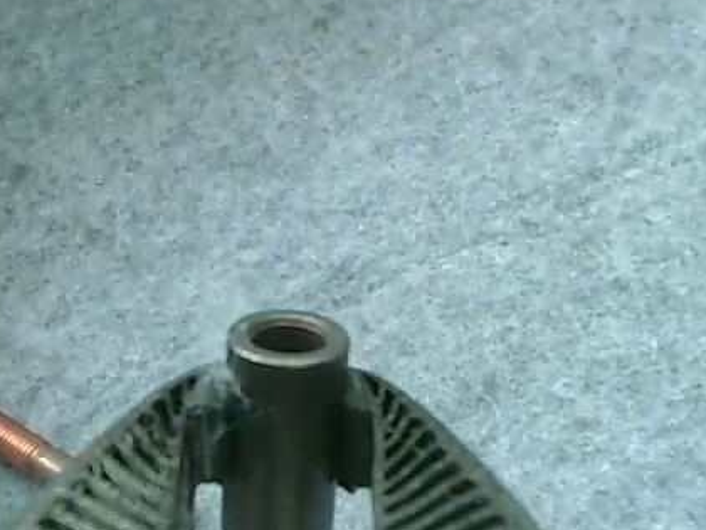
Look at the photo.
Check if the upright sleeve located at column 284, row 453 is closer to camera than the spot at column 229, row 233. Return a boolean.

true

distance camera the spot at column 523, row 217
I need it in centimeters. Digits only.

21.6

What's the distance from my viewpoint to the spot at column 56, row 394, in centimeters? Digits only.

21.4

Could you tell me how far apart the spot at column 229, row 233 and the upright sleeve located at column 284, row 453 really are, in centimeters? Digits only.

12.3

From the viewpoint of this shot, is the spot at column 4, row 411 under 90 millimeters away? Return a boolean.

false

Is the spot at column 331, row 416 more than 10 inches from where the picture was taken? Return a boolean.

false

